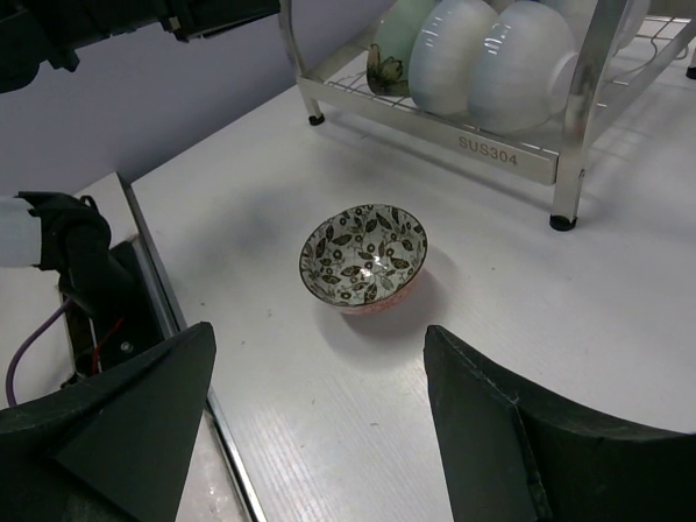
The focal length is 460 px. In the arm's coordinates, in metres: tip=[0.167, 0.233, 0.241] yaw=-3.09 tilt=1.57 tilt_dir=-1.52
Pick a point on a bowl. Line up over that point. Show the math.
Bowl: pixel (363, 256)
Going straight down, the gripper lands at: (428, 507)
Gap right in the picture ~ -0.032 m
Gap up in the picture ~ 0.227 m
Picture right, in the arm's axes = (cos(yaw), sin(yaw)) = (cos(-3.09), sin(-3.09)) = (-0.999, -0.052)
Picture up, in the arm's axes = (-sin(yaw), cos(yaw)) = (0.052, -0.999)
Move = gap right * picture right + gap up * picture up = -0.032 * (-0.999, -0.052) + 0.227 * (0.052, -0.999) = (0.044, -0.225) m
Target = tip + move = (0.167, 0.233) + (0.044, -0.225) = (0.211, 0.008) m
Distance to move = sqrt(0.044**2 + (-0.225)**2) = 0.229 m
Already lined up (within 0.02 m)? 0.229 >= 0.02, so no
